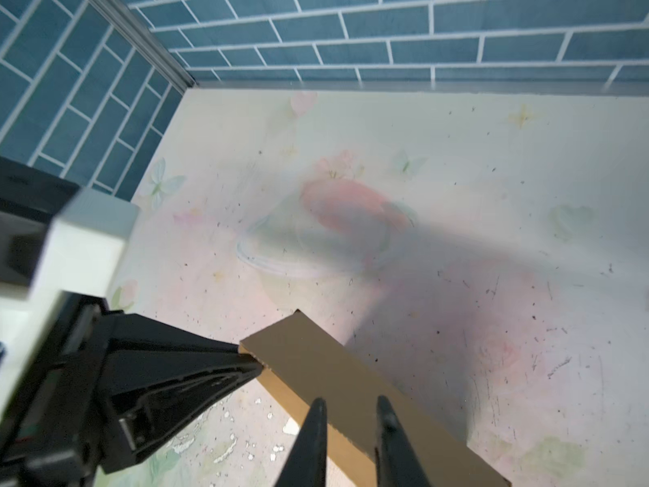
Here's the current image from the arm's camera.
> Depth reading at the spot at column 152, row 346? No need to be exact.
Around 15 cm.
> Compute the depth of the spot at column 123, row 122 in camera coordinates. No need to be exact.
Looks like 60 cm.
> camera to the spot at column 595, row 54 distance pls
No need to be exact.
I'd say 31 cm.
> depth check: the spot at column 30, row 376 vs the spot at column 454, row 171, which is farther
Farther: the spot at column 454, row 171
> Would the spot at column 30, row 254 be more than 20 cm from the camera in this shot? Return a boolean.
False
